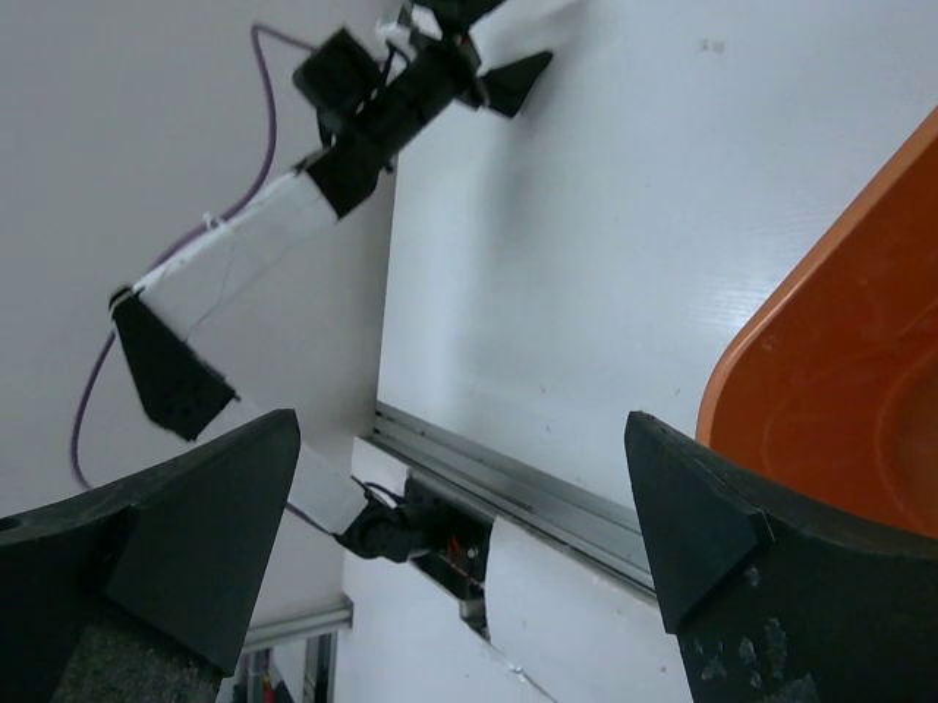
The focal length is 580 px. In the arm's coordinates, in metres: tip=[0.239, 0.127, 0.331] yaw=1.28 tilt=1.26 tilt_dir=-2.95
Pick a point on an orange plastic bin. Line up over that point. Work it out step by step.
Orange plastic bin: at (843, 374)
Going straight down, the gripper lands at: (914, 423)
Offset right in the picture ≈ -0.003 m
Offset up in the picture ≈ 0.024 m
Picture right, in the arm's axes = (cos(yaw), sin(yaw)) = (cos(1.28), sin(1.28)) = (0.287, 0.958)
Picture up, in the arm's axes = (-sin(yaw), cos(yaw)) = (-0.958, 0.287)
Move = offset right × picture right + offset up × picture up = -0.003 × (0.287, 0.958) + 0.024 × (-0.958, 0.287) = (-0.024, 0.004) m
Target = tip + move = (0.239, 0.127) + (-0.024, 0.004) = (0.215, 0.131) m
Length of the move = √((-0.024)² + 0.004²) = 0.024 m
Lined up before moving (within 0.02 m)? 0.024 ≥ 0.02, so no
